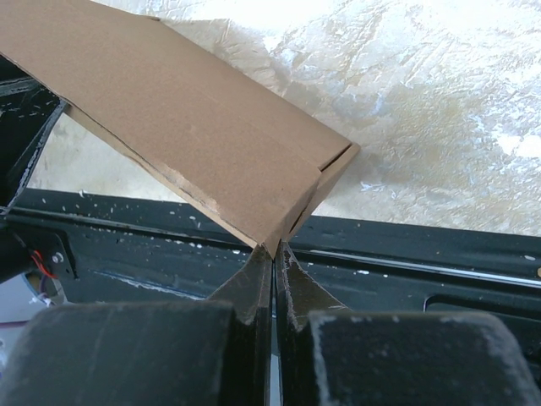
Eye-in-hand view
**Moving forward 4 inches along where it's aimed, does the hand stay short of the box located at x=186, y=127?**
No.

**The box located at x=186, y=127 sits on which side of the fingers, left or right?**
Left.

